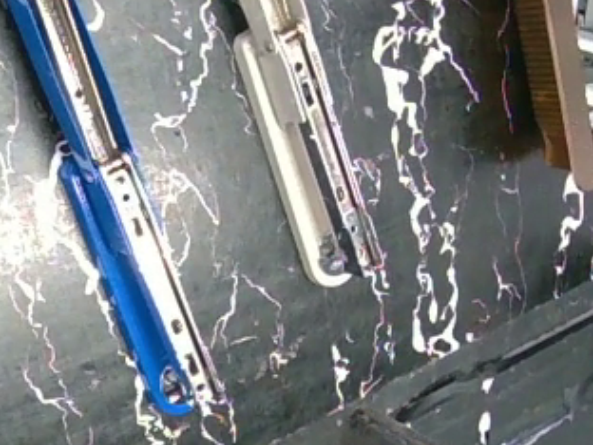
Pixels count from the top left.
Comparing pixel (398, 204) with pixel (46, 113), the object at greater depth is pixel (398, 204).
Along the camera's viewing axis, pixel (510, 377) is 62.2 cm out.
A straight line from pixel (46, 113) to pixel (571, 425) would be 48.5 cm long.
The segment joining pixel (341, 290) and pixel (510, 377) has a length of 18.4 cm.
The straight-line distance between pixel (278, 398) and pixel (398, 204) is 13.6 cm.
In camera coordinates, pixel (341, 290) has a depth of 50.5 cm.
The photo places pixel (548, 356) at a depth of 64.3 cm.
